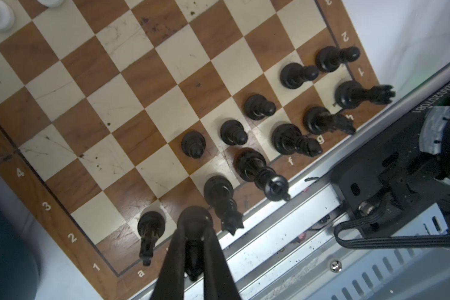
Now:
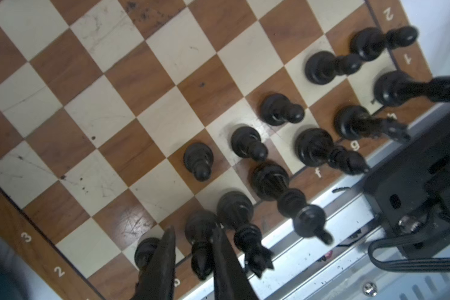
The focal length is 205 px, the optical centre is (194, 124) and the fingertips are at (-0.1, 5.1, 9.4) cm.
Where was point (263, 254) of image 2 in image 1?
[236, 216]
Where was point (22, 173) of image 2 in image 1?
[48, 151]
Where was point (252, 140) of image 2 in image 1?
[236, 129]
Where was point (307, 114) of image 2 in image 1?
[281, 112]
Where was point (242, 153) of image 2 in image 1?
[228, 141]
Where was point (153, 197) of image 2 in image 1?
[155, 176]
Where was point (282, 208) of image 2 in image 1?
[257, 182]
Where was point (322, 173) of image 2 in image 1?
[293, 161]
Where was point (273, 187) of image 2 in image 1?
[251, 168]
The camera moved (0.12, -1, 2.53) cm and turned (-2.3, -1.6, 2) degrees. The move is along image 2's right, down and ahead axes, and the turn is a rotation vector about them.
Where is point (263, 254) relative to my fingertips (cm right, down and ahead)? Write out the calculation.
In image 1: (236, 216)
Lens distortion: small
Without the rotation = (236, 216) rotated by (2.3, 1.6, -2) degrees = (244, 205)
Shift in y = 205 - 254 = -49 px
Pixels from centre = 205 - 124 = 81 px
Depth = (focal length * move down - pixels from centre * move ahead) / shift = (205 * (-1) - 81 * 2.53) / (-49) = (-205 - 204.93) / (-49) = -409.93 / (-49) = 8.4 cm
Right of the camera ~ 2.8 cm
Down from the camera ~ 5.0 cm
From the fingertips = (right, down, depth) - fingertips = (2.8, 5.0, 8.4) - (-0.1, 5.1, 9.4) = (2.9, -0.1, -1.0) cm
Between the fingers? maybe
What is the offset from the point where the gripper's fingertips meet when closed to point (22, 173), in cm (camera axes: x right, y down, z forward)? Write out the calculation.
In image 1: (48, 151)
Lens distortion: small
Without the rotation = (48, 151) rotated by (2.3, 1.6, -2) degrees = (58, 147)
Shift in x = 58 - 22 = 36 px
Pixels from centre = 58 - 194 = -136 px
Depth = (focal length * move right - pixels from centre * move ahead) / shift = (205 * 0.12 - (-136) * 2.53) / 36 = (24.6 - (-344.08)) / 36 = 368.68 / 36 = 10.2 cm
Right of the camera = (x - centre x) * depth / focal length = (22 - 194) * 10.2 / 205 = -8.6 cm
Down from the camera = (y - centre y) * depth / focal length = (173 - 124) * 10.2 / 205 = 2.4 cm
From the fingertips = (right, down, depth) - fingertips = (-8.6, 2.4, 10.2) - (-0.1, 5.1, 9.4) = (-8.5, -2.7, 0.8) cm
Between the fingers? no
